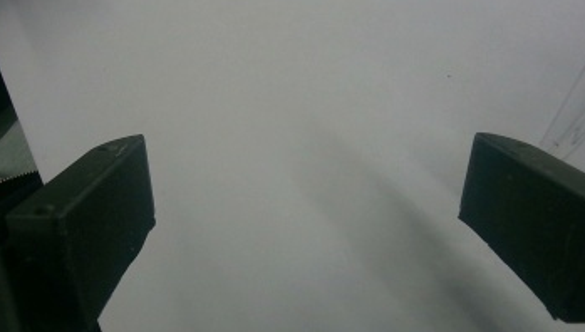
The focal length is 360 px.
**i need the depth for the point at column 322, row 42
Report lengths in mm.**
Seen from the camera, the point at column 322, row 42 lies at a depth of 184 mm.

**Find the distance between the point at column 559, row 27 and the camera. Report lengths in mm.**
Looking through the camera, the point at column 559, row 27 is about 147 mm away.

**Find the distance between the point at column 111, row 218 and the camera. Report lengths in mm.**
From the viewpoint of this photo, the point at column 111, row 218 is 76 mm away.

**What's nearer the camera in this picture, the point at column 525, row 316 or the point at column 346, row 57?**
The point at column 525, row 316 and the point at column 346, row 57 differ in depth, and the closer of them is the point at column 525, row 316.

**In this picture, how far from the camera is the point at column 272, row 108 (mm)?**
The z-distance from the camera to the point at column 272, row 108 is 178 mm.

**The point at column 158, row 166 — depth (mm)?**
The picture puts the point at column 158, row 166 at a depth of 187 mm.

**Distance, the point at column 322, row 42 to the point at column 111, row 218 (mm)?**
From the point at column 322, row 42 to the point at column 111, row 218 it is 141 mm.

